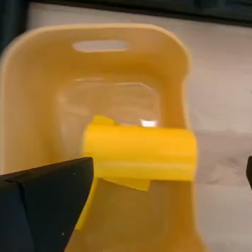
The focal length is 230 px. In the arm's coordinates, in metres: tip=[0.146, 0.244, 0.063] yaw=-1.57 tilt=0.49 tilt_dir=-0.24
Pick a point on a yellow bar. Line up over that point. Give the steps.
Yellow bar: at (138, 154)
Where the gripper would land: (161, 165)
Error right in the image ≈ -0.013 m
Error up in the image ≈ 0.007 m
Image right, in the arm's axes = (cos(yaw), sin(yaw)) = (cos(-1.57), sin(-1.57)) = (0.001, -1.000)
Image up, in the arm's axes = (-sin(yaw), cos(yaw)) = (1.000, 0.001)
Move = error right × image right + error up × image up = -0.013 × (0.001, -1.000) + 0.007 × (1.000, 0.001) = (0.007, 0.013) m
Target = tip + move = (0.146, 0.244) + (0.007, 0.013) = (0.153, 0.257) m
Distance to move = √(0.007² + 0.013²) = 0.015 m
Lined up already (within 0.02 m)? 0.015 < 0.02, so yes
